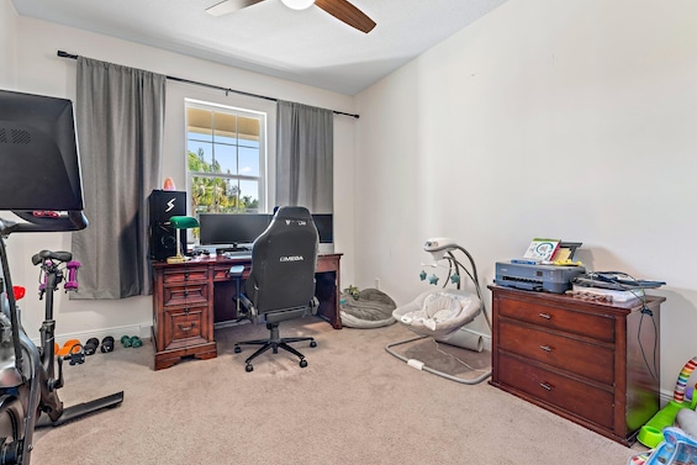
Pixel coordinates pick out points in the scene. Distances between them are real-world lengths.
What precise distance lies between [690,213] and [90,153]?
13.9 feet

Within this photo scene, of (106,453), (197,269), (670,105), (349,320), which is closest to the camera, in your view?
(106,453)

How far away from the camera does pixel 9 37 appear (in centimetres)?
231

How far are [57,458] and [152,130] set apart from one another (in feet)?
8.51

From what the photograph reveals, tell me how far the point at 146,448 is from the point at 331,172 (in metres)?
3.31

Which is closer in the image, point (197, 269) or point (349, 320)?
point (197, 269)

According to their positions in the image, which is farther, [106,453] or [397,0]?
[397,0]

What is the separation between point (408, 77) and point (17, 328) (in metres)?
3.75

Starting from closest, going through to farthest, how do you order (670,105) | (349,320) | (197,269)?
(670,105)
(197,269)
(349,320)

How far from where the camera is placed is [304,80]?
154 inches

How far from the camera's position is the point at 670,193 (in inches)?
74.4

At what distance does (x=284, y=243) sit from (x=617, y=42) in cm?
250

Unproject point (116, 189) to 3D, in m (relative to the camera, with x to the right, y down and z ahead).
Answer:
(-2.10, -0.39, 2.75)

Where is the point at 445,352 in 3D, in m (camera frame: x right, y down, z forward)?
(0.81, 1.01, 2.74)

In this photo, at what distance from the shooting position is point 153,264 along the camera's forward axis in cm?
239

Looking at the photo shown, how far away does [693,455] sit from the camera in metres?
1.44

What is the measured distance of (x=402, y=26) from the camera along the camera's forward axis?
2.88 metres

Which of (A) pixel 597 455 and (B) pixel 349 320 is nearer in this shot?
(A) pixel 597 455

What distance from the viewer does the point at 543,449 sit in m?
1.59

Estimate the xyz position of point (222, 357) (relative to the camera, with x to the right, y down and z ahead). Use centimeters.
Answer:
(-104, 102, 254)

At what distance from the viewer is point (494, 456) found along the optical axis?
153cm

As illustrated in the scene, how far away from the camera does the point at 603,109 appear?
7.03 ft

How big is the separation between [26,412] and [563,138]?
3.24 m
